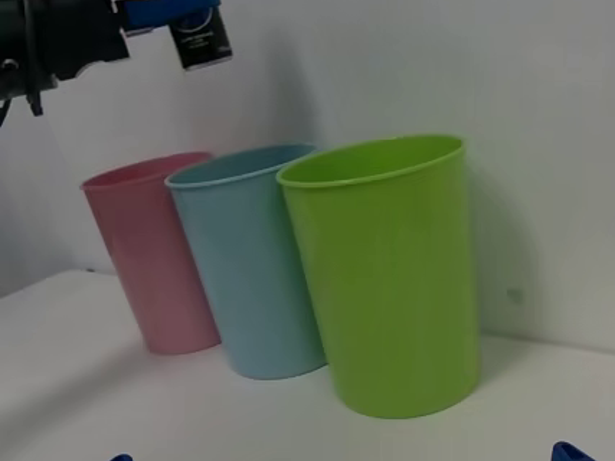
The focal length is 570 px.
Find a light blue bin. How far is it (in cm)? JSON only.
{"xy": [238, 229], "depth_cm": 52.9}
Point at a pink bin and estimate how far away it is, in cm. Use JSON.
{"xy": [140, 225], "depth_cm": 62.2}
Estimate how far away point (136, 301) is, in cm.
69.4
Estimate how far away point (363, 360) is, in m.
0.50
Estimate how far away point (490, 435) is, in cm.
47.6
